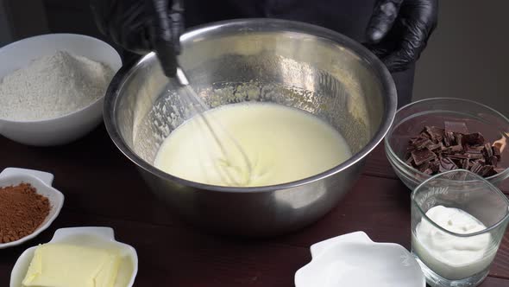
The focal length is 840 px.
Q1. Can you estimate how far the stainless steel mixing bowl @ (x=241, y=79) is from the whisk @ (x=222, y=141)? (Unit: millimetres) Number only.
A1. 82

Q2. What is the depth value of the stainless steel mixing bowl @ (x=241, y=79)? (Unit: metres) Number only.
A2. 0.881

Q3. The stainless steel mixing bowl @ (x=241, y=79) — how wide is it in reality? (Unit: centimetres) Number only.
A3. 27.6

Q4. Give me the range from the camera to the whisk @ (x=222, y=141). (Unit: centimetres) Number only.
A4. 83.4

